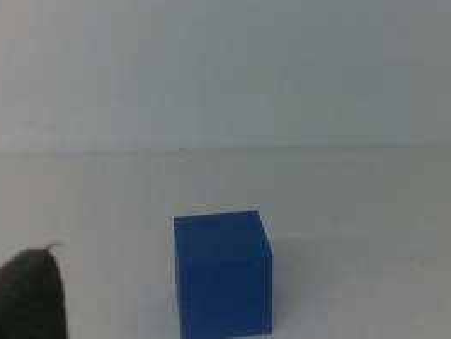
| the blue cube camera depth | 16.1 in. |
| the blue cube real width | 2.0 in. |
